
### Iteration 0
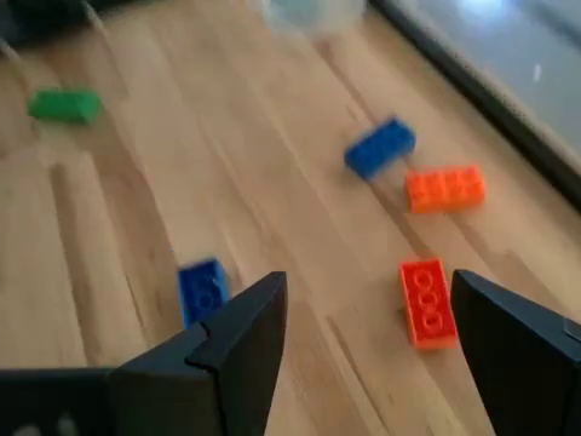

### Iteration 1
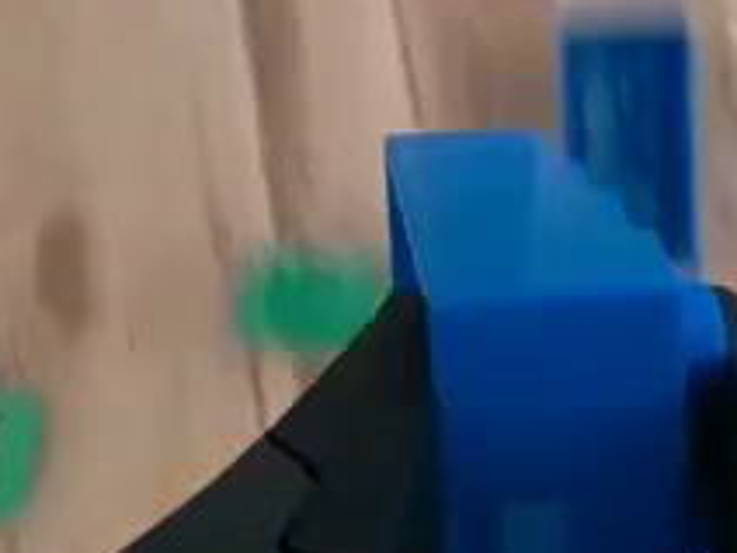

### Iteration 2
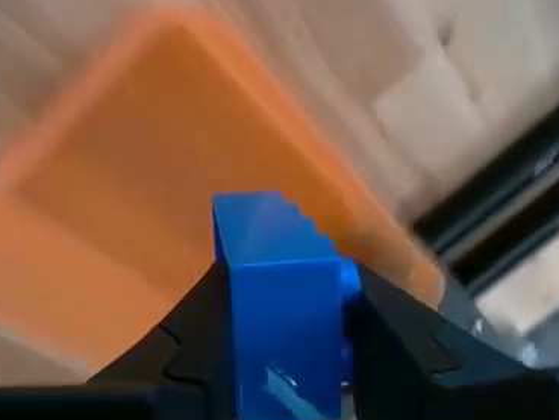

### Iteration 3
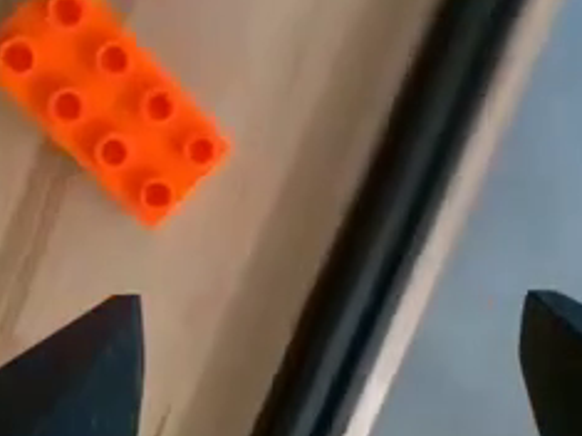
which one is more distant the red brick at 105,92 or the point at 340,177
point at 340,177

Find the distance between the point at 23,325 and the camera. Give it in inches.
8.9

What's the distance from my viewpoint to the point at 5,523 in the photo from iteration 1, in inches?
13.3

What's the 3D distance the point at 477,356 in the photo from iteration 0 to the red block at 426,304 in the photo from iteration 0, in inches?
8.2

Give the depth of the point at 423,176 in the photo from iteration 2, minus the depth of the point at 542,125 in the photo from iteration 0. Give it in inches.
-2.2

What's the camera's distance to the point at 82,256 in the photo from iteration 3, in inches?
9.0

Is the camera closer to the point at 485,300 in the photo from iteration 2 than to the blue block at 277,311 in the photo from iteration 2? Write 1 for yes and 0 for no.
0

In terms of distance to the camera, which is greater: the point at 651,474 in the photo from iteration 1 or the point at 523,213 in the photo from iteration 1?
point at 523,213 in the photo from iteration 1

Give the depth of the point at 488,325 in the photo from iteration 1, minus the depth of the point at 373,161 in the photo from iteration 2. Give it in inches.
-7.4

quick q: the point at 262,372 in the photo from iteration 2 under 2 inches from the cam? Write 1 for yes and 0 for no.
0

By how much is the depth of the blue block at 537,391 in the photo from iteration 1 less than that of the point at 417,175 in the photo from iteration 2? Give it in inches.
8.0

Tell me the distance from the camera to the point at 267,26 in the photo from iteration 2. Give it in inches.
8.4

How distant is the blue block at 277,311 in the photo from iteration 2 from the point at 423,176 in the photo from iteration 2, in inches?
8.9

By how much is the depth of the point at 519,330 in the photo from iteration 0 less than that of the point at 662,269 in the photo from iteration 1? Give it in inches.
0.9

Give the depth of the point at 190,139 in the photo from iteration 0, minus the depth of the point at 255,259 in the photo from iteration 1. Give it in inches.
3.9

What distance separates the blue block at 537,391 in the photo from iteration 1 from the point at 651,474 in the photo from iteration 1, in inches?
0.5

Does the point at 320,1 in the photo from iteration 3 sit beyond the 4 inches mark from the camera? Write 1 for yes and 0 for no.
1

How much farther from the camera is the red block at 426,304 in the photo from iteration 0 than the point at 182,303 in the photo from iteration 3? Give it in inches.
1.5

